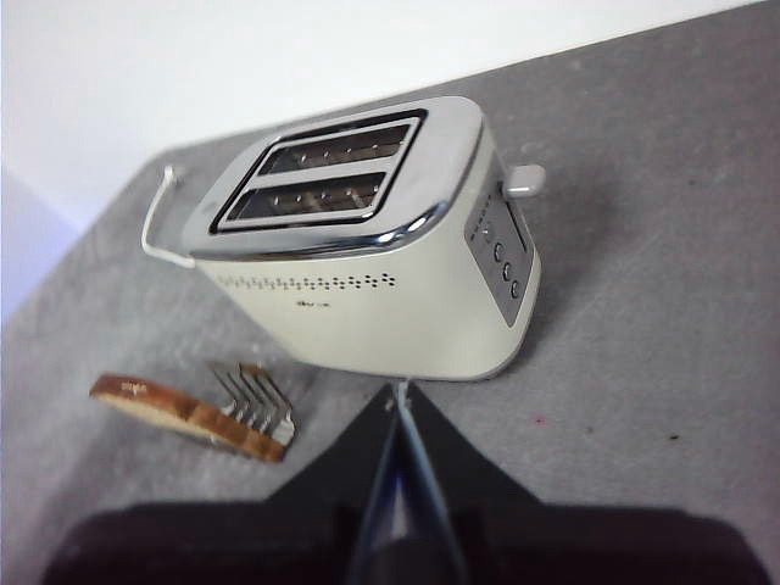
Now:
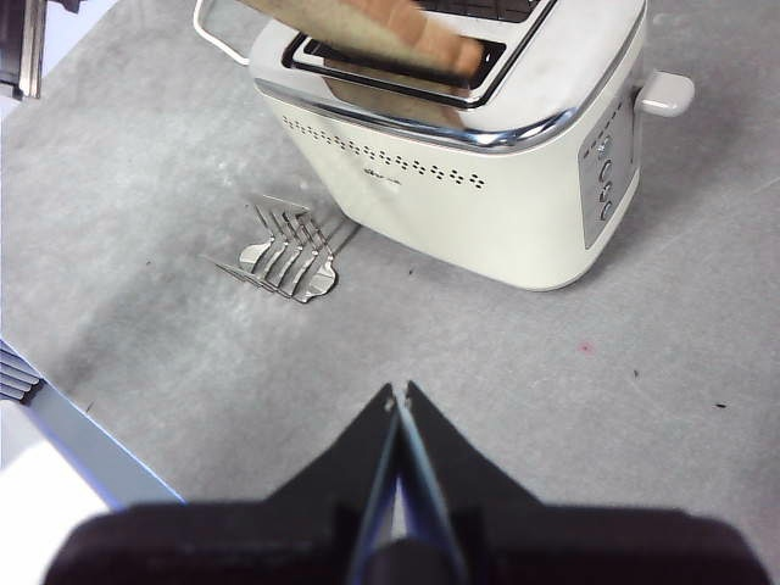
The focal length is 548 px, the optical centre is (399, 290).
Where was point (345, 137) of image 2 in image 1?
[272, 275]
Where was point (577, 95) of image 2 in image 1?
[446, 191]
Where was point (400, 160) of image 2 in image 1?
[321, 281]
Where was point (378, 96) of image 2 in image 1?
[293, 234]
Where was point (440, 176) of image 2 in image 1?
[358, 285]
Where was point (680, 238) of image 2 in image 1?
[592, 303]
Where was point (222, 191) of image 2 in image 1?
[180, 374]
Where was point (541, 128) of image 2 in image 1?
[424, 219]
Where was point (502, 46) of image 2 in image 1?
[383, 174]
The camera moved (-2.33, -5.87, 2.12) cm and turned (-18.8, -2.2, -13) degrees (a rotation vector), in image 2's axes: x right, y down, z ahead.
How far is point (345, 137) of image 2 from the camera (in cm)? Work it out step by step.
Match in image 1: (272, 275)
Lens distortion: small
With the camera's turn undone = (272, 275) rotated by (18.8, 2.2, 13) degrees = (314, 60)
Disparity in y = 60 - 137 = -77 px
Pixels from centre = 60 - 290 = -230 px
Depth = (focal length · move down - pixels from centre · move ahead) / disparity = (548 · (-5.87) - (-230) · 2.12) / (-77) = (-3216.76 - (-487.6)) / (-77) = -2729.16 / (-77) = 35.4 cm
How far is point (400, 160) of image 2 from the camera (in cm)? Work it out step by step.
Match in image 1: (321, 281)
Lens distortion: small
With the camera's turn undone = (321, 281) rotated by (18.8, 2.2, 13) degrees = (363, 79)
Disparity in y = 79 - 160 = -81 px
Pixels from centre = 79 - 290 = -211 px
Depth = (focal length · move down - pixels from centre · move ahead) / disparity = (548 · (-5.87) - (-211) · 2.12) / (-81) = (-3216.76 - (-447.32)) / (-81) = -2769.44 / (-81) = 34.2 cm
